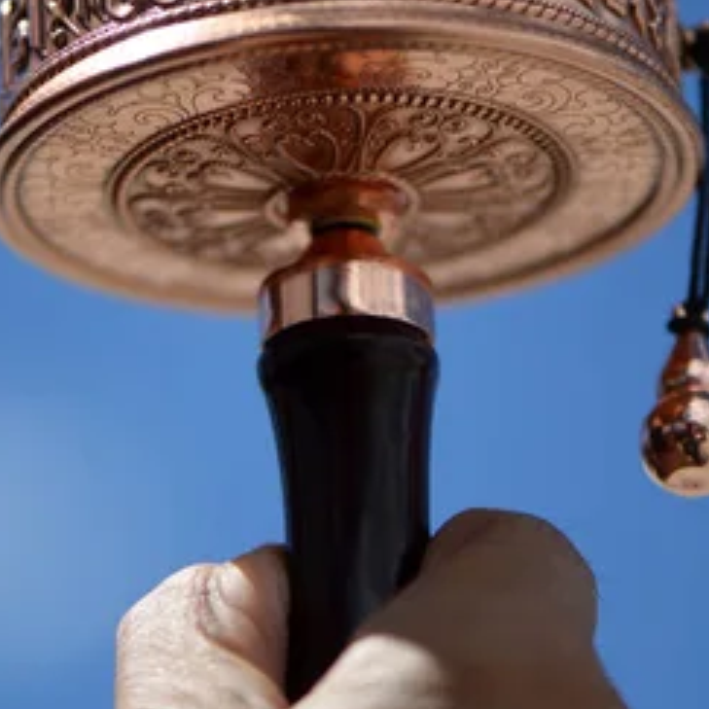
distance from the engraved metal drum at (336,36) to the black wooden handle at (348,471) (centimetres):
6
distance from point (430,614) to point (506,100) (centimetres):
7
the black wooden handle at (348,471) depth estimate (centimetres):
41
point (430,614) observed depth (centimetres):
39
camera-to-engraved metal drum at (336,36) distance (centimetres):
40
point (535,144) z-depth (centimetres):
44
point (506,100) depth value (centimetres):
42
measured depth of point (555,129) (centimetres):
43
